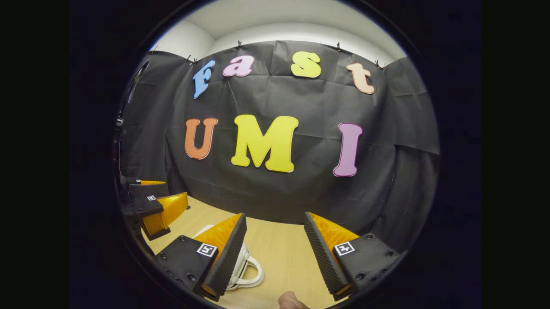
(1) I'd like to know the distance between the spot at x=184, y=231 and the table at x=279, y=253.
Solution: 488 millimetres.
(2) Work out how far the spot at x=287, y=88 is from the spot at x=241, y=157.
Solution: 513 millimetres.
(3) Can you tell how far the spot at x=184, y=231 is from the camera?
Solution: 540 millimetres.
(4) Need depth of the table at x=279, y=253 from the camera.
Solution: 526 millimetres.
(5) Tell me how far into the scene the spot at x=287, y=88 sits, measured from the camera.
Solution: 666 millimetres.
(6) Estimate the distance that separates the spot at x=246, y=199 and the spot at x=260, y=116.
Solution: 537 millimetres.
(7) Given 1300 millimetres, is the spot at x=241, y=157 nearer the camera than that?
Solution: Yes.
